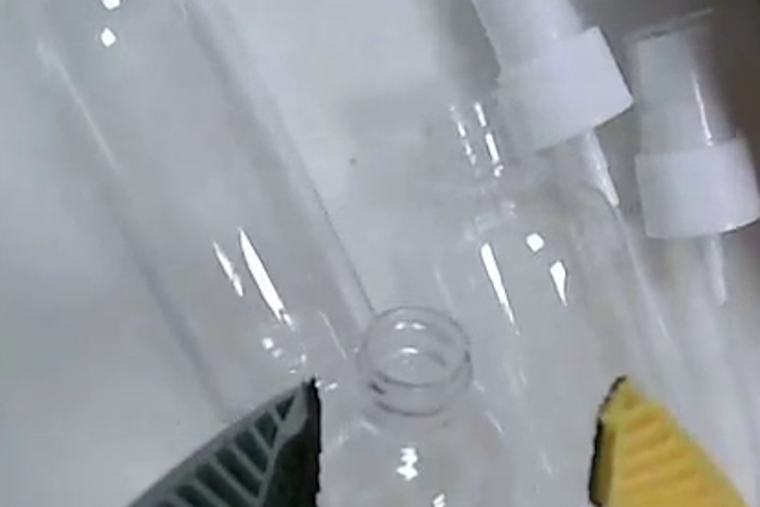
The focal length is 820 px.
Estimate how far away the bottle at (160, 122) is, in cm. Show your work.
Real span ≈ 4.3 cm
Edge pixels: (94, 155), (254, 77)
Span in the image = √((254 − 94)² + (155 − 77)²) = 178 px
Distance from the camera = focal length × real span ÷ span in the image = 820 × 4.3 ÷ 178 = 19.8 cm
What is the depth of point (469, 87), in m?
0.18
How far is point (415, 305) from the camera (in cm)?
19.8
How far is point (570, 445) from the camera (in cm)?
20.4
